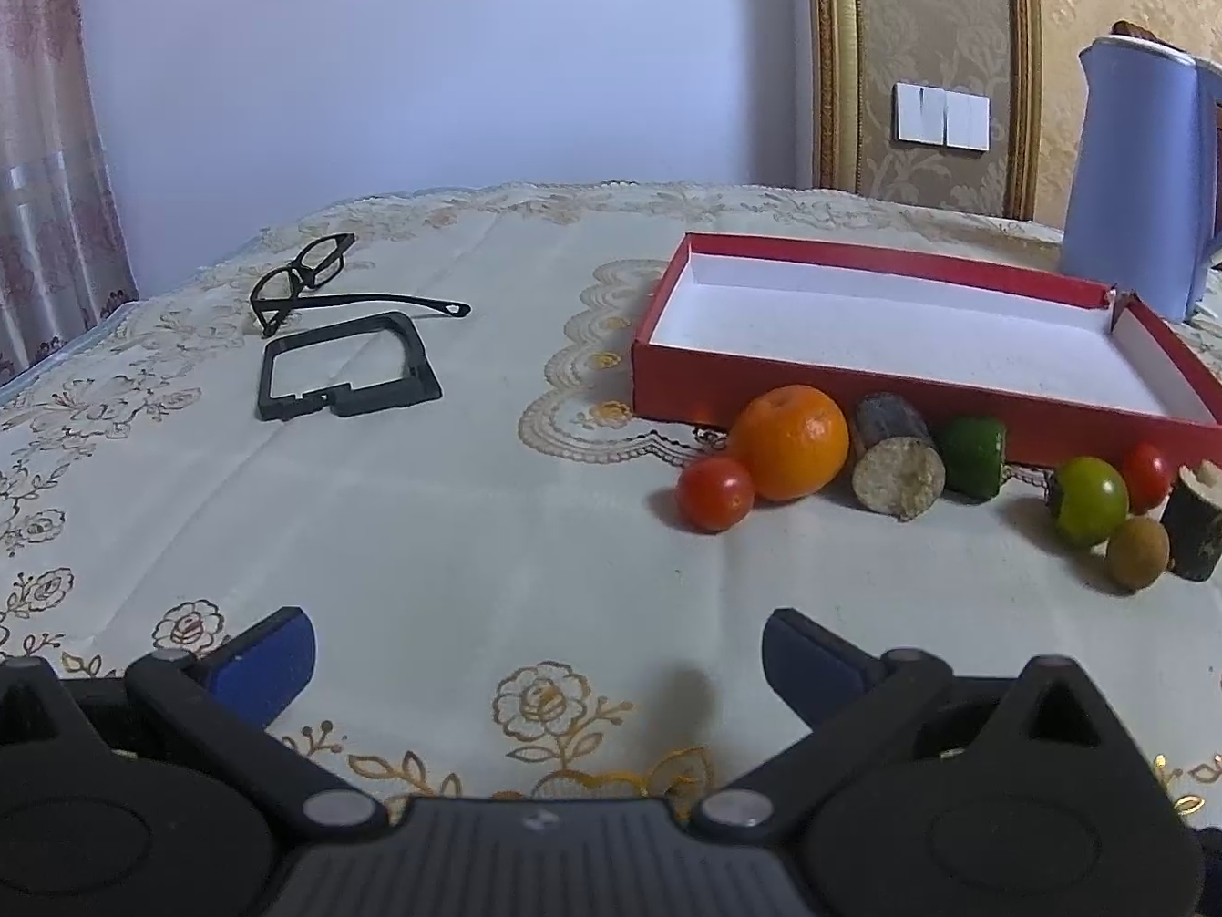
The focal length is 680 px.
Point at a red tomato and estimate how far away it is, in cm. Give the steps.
Position in the image: (713, 491)
Opposite edges: (679, 509), (750, 477)
Span in pixels = √((750 − 679)² + (509 − 477)²) = 78 px
True span ≈ 2.6 cm
Depth = focal length × true span / span in pixels = 680 × 2.6 / 78 = 22.7 cm
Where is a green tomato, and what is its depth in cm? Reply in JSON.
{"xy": [1087, 491], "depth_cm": 18.2}
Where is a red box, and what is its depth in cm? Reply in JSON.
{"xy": [1083, 372], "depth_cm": 29.9}
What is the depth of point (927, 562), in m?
0.200
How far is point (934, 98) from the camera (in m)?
0.797
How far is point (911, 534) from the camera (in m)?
0.213
